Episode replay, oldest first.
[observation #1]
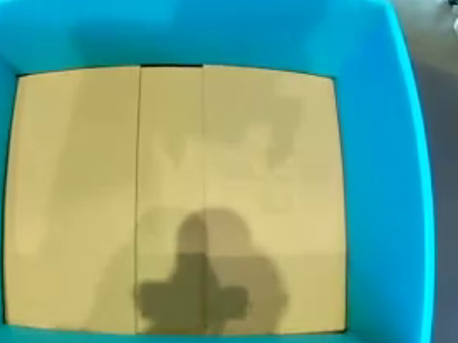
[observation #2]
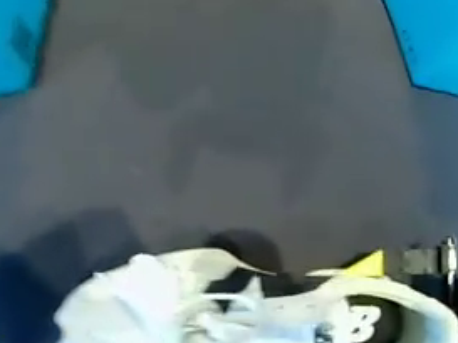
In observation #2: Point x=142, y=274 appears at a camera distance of 21.8 centimeters.
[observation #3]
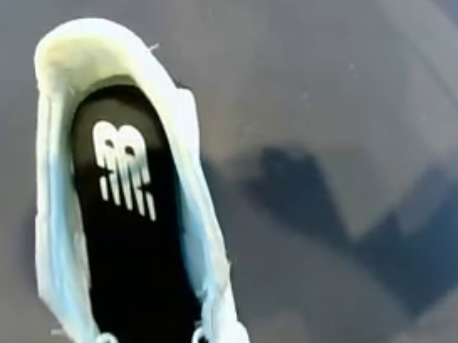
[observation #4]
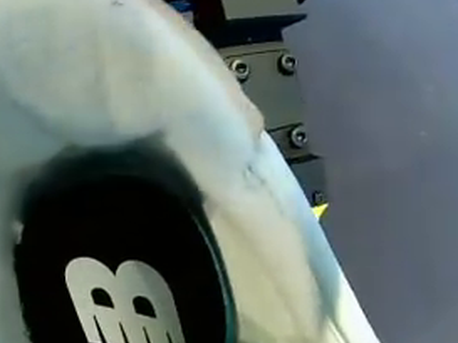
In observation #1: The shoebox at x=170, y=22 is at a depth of 29.6 centimeters.
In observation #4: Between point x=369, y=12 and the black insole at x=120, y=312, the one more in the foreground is the black insole at x=120, y=312.
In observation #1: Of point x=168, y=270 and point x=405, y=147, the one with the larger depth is point x=168, y=270.
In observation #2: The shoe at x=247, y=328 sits 19.5 centimeters from the camera.
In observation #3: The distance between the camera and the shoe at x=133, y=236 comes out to 19.1 centimeters.
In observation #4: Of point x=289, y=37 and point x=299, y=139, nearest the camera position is point x=299, y=139.
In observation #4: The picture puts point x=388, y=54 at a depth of 20.0 centimeters.
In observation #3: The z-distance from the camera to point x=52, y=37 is 12.0 centimeters.
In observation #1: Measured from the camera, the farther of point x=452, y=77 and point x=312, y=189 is point x=452, y=77.
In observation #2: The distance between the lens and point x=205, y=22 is 35.7 centimeters.
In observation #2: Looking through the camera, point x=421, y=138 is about 34.2 centimeters away.
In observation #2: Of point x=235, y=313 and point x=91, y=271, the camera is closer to point x=235, y=313.
